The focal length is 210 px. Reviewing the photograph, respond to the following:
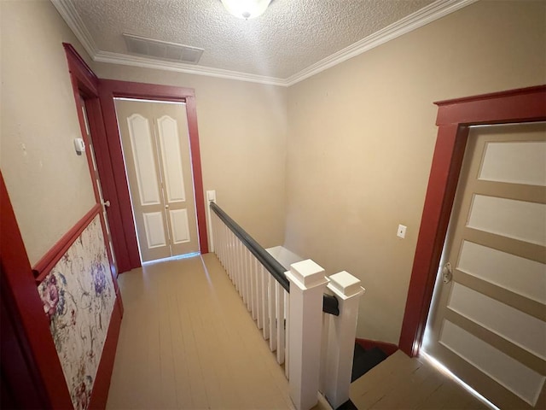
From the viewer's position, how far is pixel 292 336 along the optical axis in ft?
3.45

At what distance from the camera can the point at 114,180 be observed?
7.34 feet

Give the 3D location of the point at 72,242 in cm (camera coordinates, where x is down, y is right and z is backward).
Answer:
(19, -100, -103)

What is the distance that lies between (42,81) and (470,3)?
2.37 metres

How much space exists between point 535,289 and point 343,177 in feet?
5.02

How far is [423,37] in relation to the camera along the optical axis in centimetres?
146

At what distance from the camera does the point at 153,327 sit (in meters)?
1.66

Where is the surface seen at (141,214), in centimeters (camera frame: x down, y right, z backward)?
(12, -164, -256)

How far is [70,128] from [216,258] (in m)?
1.94

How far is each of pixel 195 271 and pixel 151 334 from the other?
2.86 ft

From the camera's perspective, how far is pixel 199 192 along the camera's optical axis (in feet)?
8.69

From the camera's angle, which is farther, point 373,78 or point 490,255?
point 373,78

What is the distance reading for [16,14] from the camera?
2.79ft

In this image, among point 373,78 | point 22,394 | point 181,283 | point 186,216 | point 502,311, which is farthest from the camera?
point 186,216

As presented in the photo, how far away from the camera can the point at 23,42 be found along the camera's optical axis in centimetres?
87

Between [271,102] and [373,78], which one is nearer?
[373,78]

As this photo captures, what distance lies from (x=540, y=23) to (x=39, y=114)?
244 centimetres

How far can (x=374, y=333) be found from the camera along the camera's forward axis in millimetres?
2172

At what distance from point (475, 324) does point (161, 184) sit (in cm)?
327

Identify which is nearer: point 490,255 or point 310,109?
point 490,255

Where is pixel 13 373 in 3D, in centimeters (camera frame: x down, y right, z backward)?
(50, -77, -61)

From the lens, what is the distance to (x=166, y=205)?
2.66 meters

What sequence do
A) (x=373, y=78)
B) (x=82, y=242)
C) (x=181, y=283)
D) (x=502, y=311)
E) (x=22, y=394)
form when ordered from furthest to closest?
(x=181, y=283)
(x=373, y=78)
(x=502, y=311)
(x=82, y=242)
(x=22, y=394)
